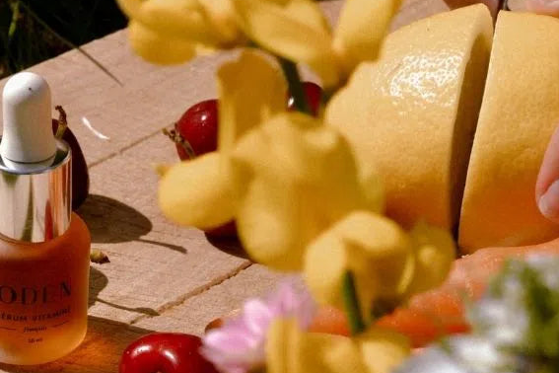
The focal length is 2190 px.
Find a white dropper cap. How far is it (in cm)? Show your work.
Location: (28, 120)
Edges: (27, 71), (28, 163)
Size in pixels = sqrt((28 - 27)**2 + (163 - 71)**2) = 92 px
True size ~ 2.0 cm
Depth = focal length * true size / size in pixels = 2190 * 2.0 / 92 = 47.6 cm
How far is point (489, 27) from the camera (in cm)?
52.7
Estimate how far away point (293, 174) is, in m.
0.300
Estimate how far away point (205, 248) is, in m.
0.553
